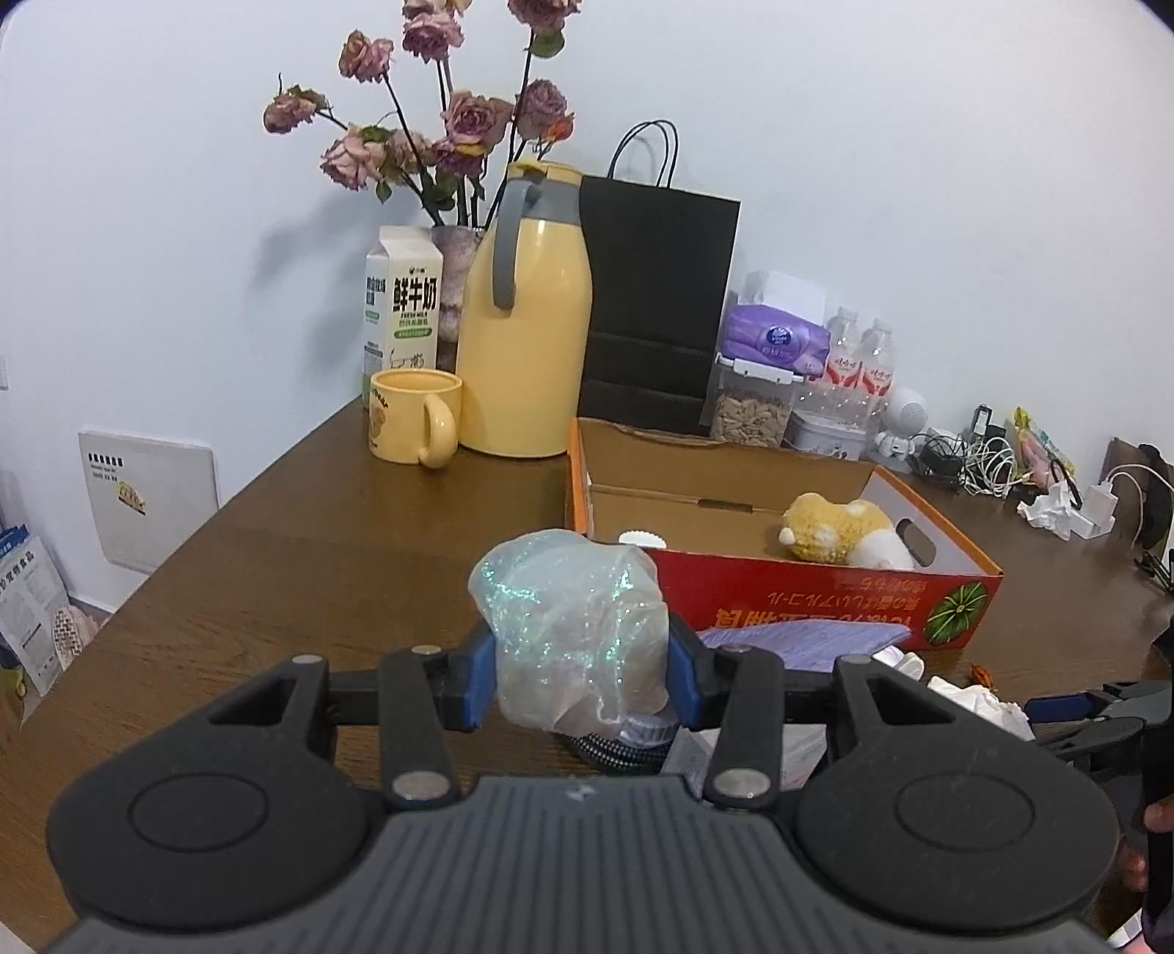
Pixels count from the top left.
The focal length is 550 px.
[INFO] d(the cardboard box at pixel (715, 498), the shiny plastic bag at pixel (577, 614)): 42.7cm
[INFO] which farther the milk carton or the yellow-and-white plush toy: the milk carton
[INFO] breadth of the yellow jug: 13.1cm
